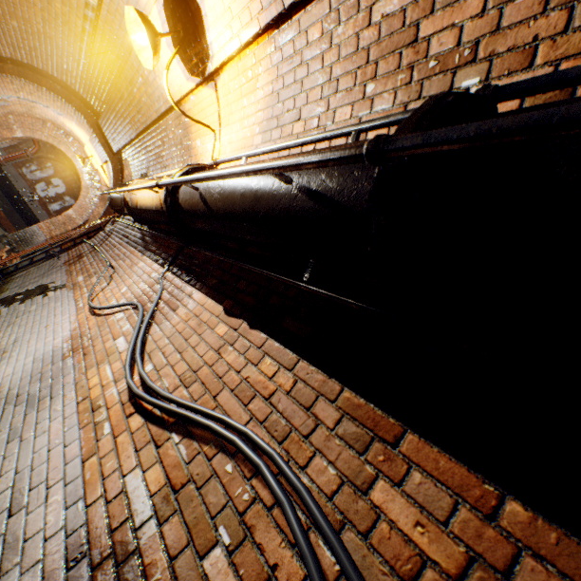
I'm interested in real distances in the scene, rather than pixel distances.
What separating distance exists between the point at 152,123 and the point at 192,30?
2661mm

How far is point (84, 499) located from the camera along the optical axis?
57.6 inches

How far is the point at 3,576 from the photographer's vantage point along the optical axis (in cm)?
127

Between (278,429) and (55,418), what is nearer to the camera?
(278,429)

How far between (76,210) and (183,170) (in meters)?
14.2

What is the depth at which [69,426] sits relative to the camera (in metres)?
1.96

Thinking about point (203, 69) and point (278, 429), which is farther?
point (203, 69)

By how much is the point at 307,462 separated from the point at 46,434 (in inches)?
73.1

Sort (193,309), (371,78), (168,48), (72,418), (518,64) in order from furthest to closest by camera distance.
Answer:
(168,48) → (193,309) → (72,418) → (371,78) → (518,64)

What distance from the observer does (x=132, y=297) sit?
11.5ft

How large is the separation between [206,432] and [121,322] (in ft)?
6.65

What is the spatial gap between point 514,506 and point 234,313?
176 cm

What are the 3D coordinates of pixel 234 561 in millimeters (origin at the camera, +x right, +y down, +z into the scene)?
(-193, 937, 1043)

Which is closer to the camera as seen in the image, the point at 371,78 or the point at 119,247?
the point at 371,78

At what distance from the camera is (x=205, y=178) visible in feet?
4.96

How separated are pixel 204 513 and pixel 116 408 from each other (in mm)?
1088

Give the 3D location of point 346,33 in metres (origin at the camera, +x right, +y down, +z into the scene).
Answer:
(0.34, -1.58, 1.89)

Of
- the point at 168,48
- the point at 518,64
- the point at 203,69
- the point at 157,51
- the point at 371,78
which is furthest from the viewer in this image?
the point at 168,48

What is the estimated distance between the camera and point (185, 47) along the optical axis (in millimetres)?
3184

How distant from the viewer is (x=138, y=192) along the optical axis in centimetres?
352

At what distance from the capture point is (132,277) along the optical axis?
4.07 meters

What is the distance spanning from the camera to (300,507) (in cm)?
110

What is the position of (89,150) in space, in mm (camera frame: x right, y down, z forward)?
(-7621, -5300, 11399)
